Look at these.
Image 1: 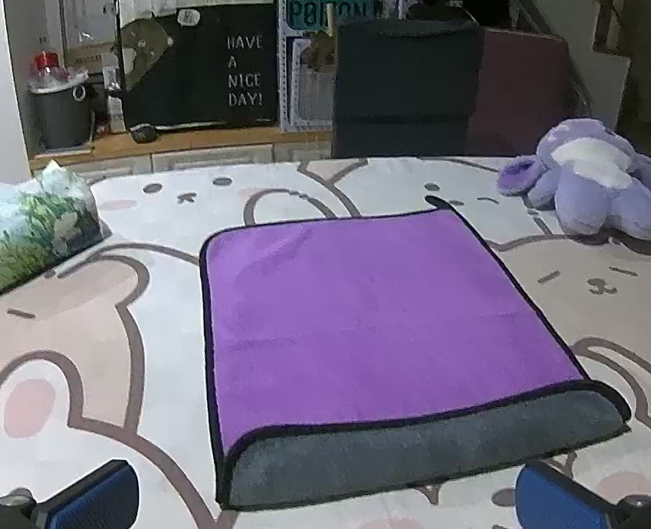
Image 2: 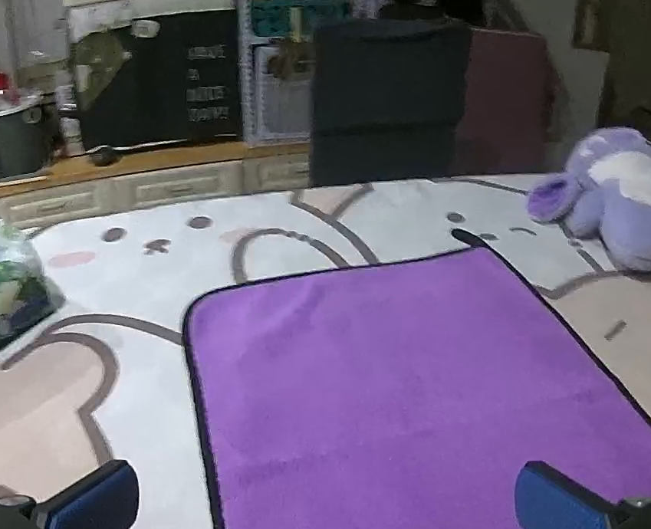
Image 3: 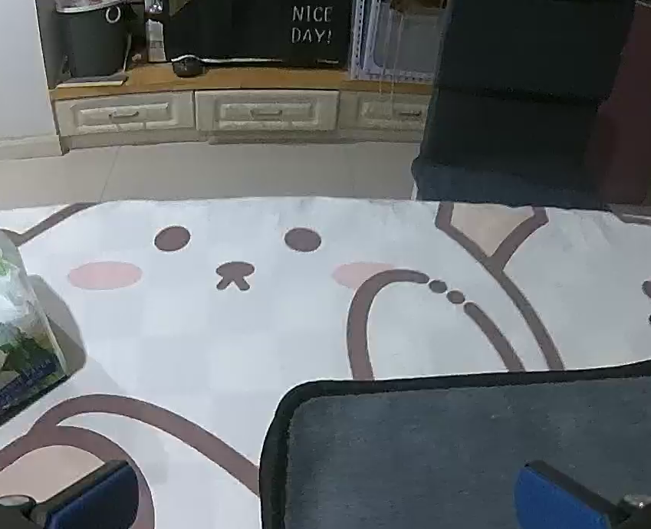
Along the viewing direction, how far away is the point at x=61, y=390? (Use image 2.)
35.9 cm
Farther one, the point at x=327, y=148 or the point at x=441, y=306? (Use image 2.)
The point at x=327, y=148
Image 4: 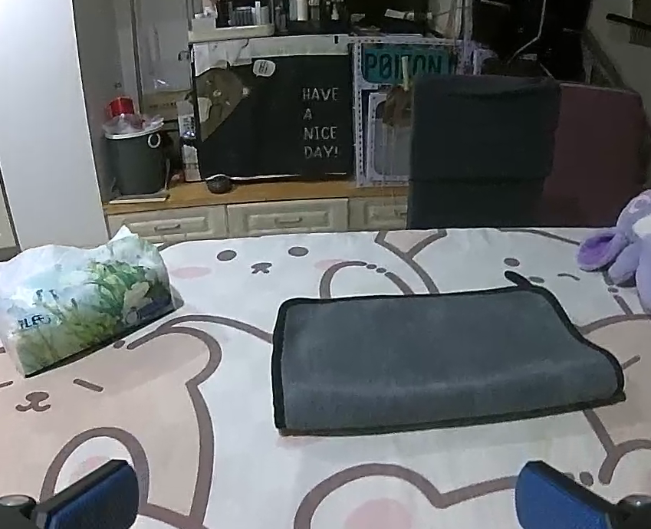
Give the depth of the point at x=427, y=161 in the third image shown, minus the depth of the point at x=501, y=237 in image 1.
49.0 cm
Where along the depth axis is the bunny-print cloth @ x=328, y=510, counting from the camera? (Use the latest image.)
36.1 cm
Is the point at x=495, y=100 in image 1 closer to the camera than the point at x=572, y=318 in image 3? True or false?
False
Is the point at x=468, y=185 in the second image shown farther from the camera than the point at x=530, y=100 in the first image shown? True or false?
False
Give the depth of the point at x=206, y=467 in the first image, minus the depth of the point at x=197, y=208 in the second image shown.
-23.6 cm
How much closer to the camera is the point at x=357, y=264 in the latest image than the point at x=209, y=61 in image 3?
116.4 cm
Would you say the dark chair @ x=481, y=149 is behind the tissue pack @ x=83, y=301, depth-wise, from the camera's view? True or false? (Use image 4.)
True
